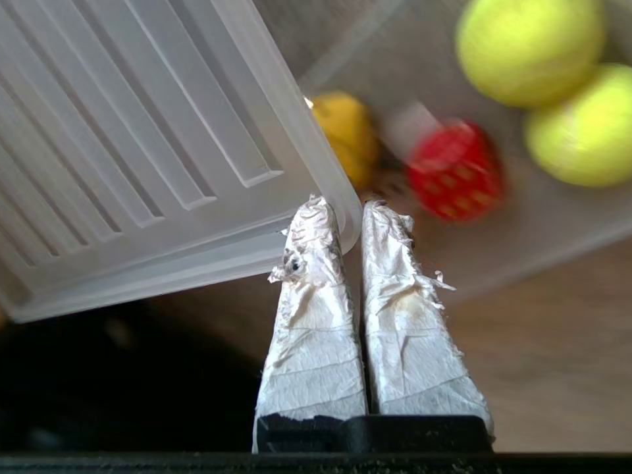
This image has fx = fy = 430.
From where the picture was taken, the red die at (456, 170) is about 26.3 cm away.
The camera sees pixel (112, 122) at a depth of 18.4 cm.
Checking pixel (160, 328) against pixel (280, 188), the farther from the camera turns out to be pixel (160, 328).
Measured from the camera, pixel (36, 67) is 18.1 cm away.
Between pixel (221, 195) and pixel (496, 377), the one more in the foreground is pixel (221, 195).
